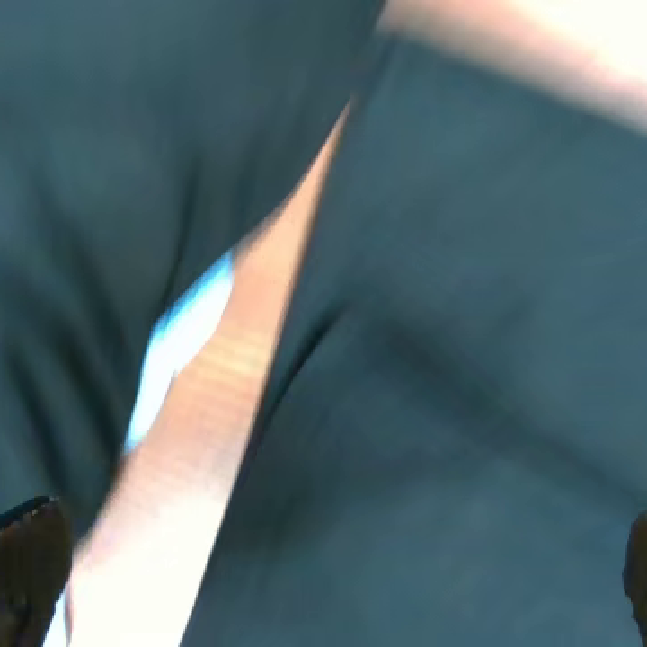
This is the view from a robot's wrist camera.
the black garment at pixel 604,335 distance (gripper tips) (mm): 197
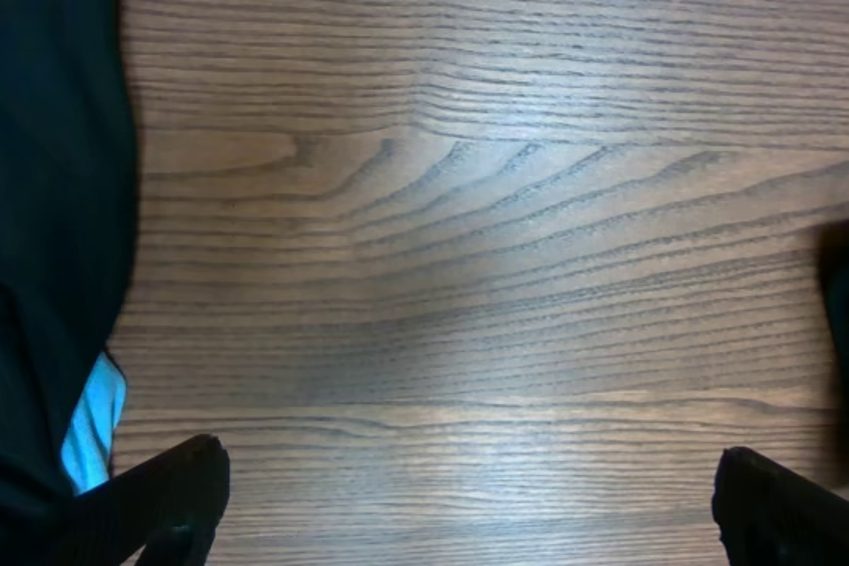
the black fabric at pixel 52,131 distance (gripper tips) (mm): 199
